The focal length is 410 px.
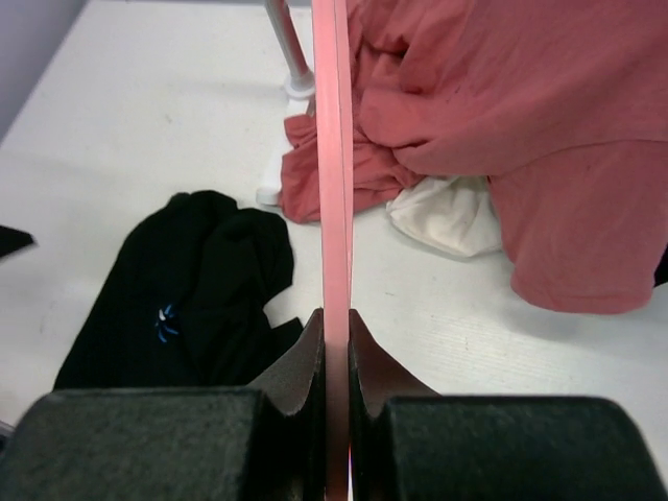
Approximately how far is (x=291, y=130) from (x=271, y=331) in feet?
0.84

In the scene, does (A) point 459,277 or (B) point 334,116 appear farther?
(A) point 459,277

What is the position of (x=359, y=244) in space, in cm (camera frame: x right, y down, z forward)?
(2.1, -1.4, 49.1)

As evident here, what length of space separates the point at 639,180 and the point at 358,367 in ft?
0.69

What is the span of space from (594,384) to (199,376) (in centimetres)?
38.1

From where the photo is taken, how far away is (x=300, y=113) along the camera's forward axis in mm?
552

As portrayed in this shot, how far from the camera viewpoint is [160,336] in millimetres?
421

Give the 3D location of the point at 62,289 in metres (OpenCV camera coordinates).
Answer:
(-0.384, 0.045, 0.556)

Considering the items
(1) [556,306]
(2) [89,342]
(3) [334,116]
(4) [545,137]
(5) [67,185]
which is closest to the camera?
(3) [334,116]

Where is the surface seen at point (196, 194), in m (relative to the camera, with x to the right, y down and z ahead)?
(-0.178, -0.076, 0.501)

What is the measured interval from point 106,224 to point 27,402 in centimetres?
24.6

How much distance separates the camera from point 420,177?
463 millimetres

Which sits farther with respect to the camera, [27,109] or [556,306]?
[27,109]

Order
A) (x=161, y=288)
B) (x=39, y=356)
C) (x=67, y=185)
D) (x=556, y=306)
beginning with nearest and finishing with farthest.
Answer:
(x=556, y=306) → (x=161, y=288) → (x=39, y=356) → (x=67, y=185)

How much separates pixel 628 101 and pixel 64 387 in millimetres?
582

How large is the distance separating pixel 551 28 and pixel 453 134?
3.91 inches

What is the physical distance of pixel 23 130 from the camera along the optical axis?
2.251 ft

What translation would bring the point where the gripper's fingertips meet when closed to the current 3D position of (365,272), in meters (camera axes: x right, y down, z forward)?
(0.029, 0.001, 0.328)

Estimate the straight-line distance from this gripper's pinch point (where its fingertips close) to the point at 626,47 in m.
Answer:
0.19

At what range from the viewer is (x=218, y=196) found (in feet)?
1.67

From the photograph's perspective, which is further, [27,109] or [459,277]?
[27,109]

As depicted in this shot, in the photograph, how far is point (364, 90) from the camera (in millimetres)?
524

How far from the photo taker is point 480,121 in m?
0.31

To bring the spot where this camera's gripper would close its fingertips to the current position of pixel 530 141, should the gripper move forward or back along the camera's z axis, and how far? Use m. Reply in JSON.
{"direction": "forward", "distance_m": 0.133}

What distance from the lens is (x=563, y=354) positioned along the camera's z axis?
0.41 metres

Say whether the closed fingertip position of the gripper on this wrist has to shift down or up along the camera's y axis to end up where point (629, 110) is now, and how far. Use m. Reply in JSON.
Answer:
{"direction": "up", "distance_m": 0.092}

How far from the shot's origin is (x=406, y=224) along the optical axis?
0.46 m
